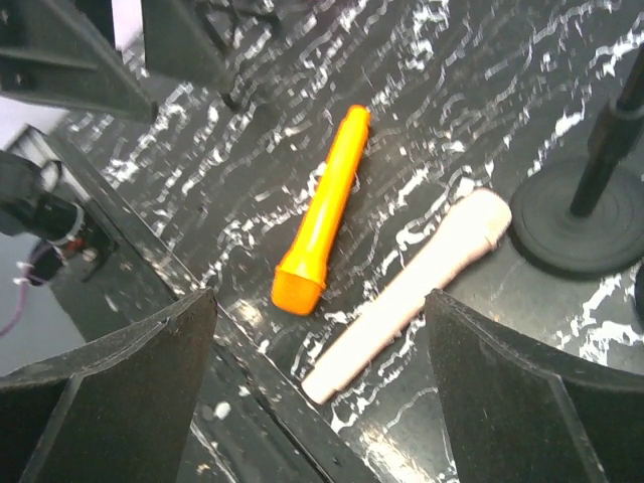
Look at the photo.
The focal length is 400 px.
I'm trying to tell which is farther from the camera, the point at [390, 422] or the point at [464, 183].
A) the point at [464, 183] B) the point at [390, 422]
A) the point at [464, 183]
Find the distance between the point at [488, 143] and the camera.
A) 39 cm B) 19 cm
A) 39 cm
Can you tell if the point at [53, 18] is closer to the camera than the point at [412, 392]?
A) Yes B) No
A) Yes
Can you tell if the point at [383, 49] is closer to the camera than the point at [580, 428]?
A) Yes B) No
B) No
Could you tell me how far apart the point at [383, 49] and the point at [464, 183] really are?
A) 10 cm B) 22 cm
B) 22 cm
